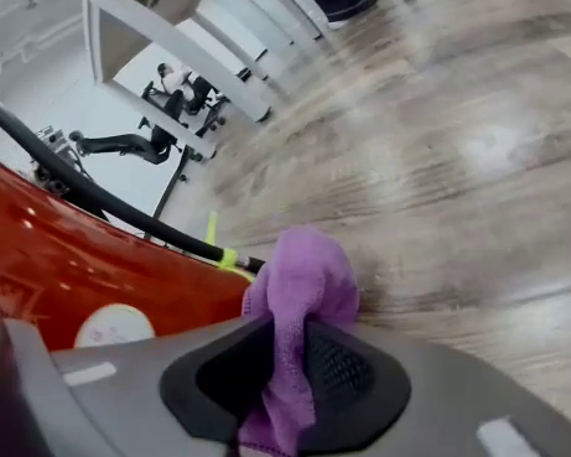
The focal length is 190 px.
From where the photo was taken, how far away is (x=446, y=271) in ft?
0.350

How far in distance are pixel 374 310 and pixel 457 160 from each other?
0.151 metres

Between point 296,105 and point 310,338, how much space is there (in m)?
0.512

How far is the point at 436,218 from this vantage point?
12.5cm

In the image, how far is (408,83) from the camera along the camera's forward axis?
19.7 centimetres

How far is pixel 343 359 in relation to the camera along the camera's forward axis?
0.070m

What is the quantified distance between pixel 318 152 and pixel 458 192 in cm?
20.4

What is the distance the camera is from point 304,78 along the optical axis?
0.510 meters

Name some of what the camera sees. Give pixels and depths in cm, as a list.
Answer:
- purple cloth [299, 276]: 10.7 cm

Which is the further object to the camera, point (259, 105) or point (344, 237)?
point (259, 105)

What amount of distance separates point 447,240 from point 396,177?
0.266ft

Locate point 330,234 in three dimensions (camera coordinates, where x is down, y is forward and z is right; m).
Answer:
(0.007, 0.200, 0.048)

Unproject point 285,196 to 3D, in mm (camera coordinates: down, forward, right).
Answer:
(-51, 294, 0)

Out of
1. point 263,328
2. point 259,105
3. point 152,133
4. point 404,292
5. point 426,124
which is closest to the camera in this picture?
point 263,328

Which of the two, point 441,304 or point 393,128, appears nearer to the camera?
point 441,304

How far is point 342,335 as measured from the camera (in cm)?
7.9

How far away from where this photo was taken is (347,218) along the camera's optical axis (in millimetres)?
191

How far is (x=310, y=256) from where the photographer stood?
11.0 cm
